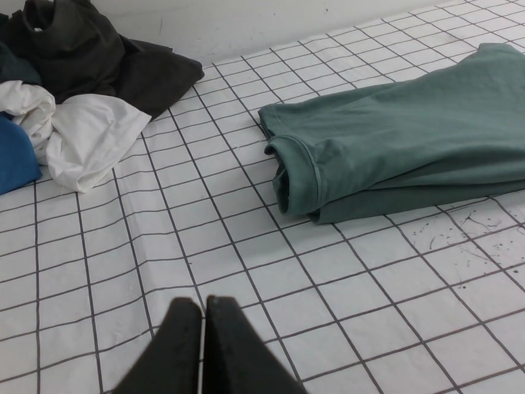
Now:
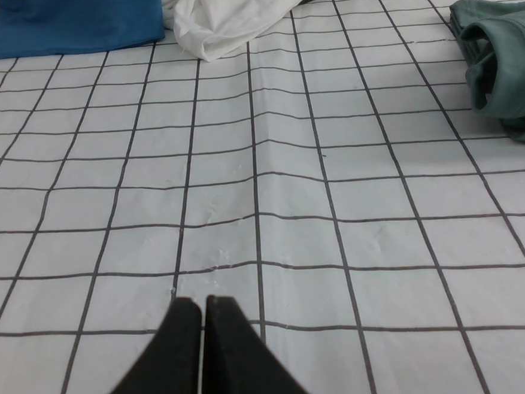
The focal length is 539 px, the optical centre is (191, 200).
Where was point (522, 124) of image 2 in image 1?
[317, 211]
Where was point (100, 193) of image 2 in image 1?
[24, 339]
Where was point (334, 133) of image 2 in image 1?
[194, 241]
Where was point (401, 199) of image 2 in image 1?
[248, 288]
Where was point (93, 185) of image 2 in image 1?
[17, 334]
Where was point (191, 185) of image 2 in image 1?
[96, 313]
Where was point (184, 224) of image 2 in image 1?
[98, 350]
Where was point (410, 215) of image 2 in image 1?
[256, 300]
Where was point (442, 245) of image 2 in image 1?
[279, 320]
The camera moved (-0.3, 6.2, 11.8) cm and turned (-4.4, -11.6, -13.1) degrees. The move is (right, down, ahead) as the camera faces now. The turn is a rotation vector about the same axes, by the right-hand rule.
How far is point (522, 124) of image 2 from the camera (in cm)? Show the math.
Same point in image 1: (317, 211)
Lens distortion: small
Without the rotation = (317, 211) rotated by (4.4, 11.6, 13.1) degrees = (437, 212)
Disparity in y = 212 - 124 = 88 px
Pixels from centre = 212 - 200 = 12 px
Depth = (focal length * move down - pixels from centre * move ahead) / disparity = (539 * 6.2 - 12 * 11.8) / 88 = (3341.8 - 141.6) / 88 = 3200.2 / 88 = 36.4 cm
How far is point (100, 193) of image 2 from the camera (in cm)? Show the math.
Same point in image 1: (24, 339)
Lens distortion: small
Without the rotation = (24, 339) rotated by (4.4, 11.6, 13.1) degrees = (118, 264)
Disparity in y = 264 - 193 = 71 px
Pixels from centre = 264 - 200 = 64 px
Depth = (focal length * move down - pixels from centre * move ahead) / disparity = (539 * 6.2 - 64 * 11.8) / 71 = (3341.8 - 755.2) / 71 = 2586.6 / 71 = 36.4 cm
